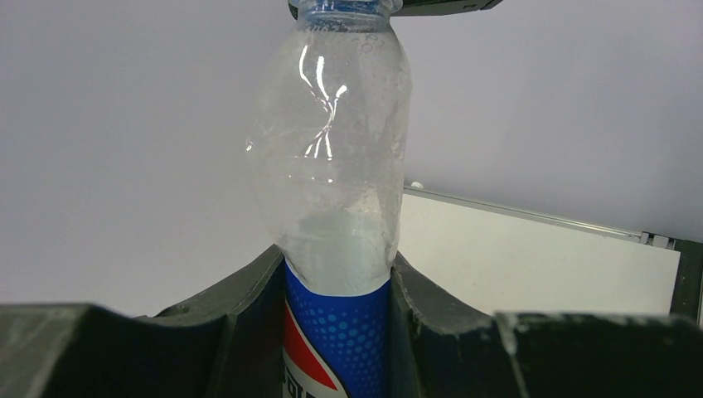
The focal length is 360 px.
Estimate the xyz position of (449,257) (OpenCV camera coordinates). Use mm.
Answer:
(214, 116, 766)

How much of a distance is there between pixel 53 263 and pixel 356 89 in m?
0.644

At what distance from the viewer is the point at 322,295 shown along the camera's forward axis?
87 mm

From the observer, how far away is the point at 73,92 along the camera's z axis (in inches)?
19.96

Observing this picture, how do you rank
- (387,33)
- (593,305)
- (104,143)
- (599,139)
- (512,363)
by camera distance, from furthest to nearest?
(599,139) → (593,305) → (104,143) → (387,33) → (512,363)

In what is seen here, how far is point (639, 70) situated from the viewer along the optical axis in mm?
580

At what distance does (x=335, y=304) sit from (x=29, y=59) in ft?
1.985

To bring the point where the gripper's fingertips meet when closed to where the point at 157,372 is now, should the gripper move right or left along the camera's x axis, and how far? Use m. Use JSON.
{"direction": "left", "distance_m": 0.021}

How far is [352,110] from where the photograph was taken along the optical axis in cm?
8.6

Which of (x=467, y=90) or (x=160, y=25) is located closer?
(x=160, y=25)

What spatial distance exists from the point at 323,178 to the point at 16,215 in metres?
0.612

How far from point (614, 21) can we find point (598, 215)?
38.5cm

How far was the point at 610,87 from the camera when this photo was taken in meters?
0.618

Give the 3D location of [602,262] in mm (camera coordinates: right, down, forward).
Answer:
(467, 109, 655)

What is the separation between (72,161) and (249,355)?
60.0 centimetres

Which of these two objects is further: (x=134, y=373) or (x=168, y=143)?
(x=168, y=143)

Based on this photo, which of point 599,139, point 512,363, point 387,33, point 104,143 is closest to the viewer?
point 512,363

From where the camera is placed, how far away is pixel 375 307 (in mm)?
91

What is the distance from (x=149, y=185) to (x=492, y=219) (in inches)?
28.03

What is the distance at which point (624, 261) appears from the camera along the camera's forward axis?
642 millimetres

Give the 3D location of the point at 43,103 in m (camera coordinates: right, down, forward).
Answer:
(-0.421, -0.138, 0.487)

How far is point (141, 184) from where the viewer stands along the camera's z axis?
0.604m

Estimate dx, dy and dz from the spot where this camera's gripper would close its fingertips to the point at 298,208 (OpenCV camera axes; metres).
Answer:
(-0.007, -0.016, -0.062)

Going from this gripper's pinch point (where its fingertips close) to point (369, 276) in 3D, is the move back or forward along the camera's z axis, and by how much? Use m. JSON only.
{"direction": "back", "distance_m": 0.061}

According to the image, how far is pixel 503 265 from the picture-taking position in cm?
70.8

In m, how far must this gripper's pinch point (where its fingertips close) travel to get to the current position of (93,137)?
0.557

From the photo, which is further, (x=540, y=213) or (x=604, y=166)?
(x=540, y=213)
